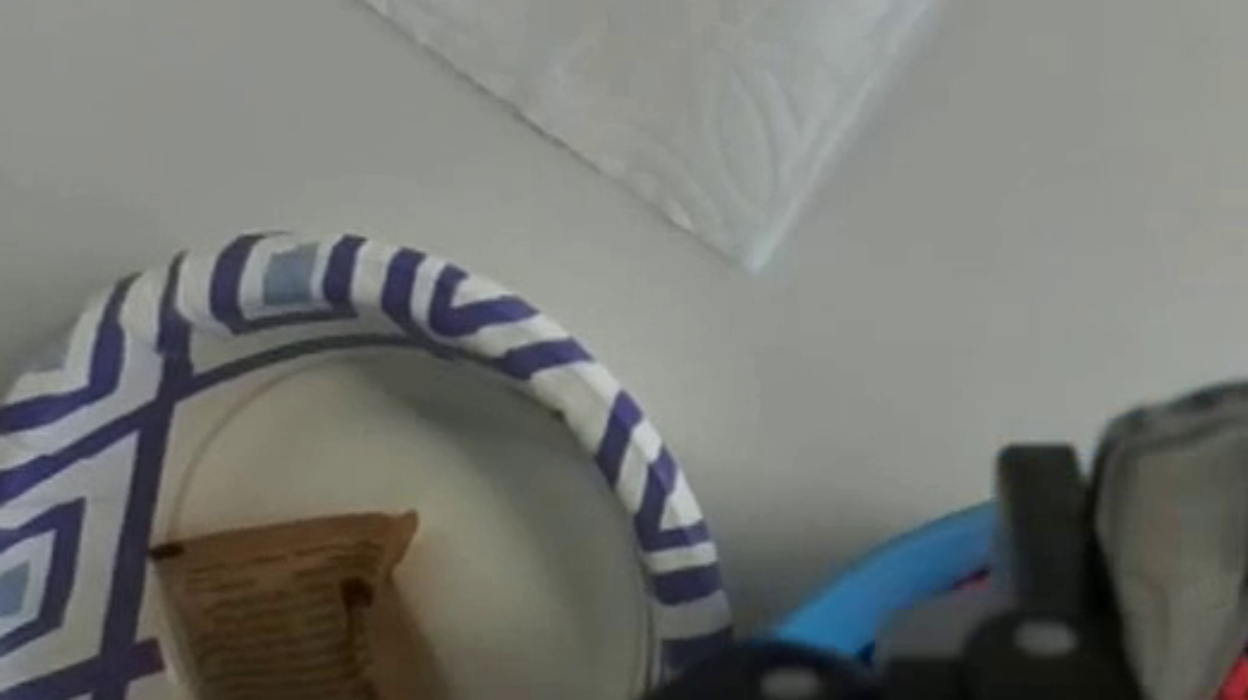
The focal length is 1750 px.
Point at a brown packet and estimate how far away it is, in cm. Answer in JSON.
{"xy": [300, 634], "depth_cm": 33.5}
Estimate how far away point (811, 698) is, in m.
0.118
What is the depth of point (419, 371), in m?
0.330
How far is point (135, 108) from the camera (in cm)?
34.5
